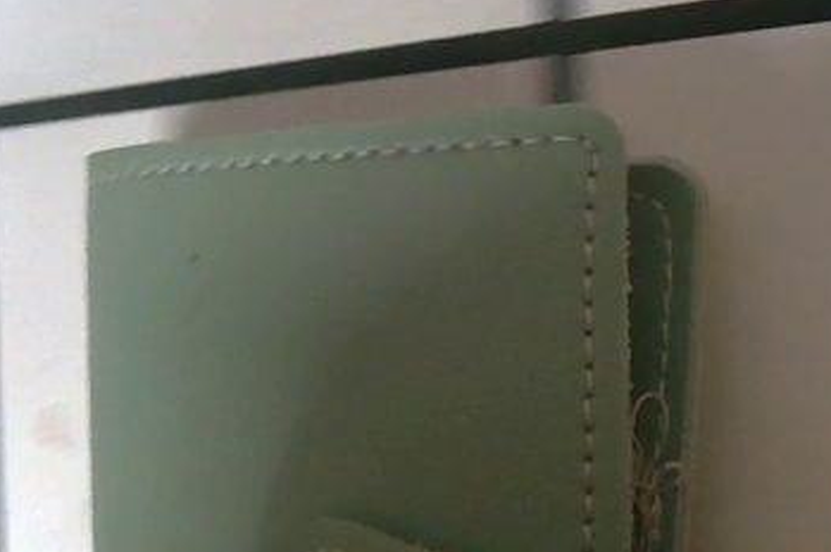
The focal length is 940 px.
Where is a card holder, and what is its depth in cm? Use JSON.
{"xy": [360, 408], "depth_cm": 9.4}
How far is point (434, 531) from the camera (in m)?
0.091
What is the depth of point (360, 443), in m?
0.094
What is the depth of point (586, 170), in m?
0.083
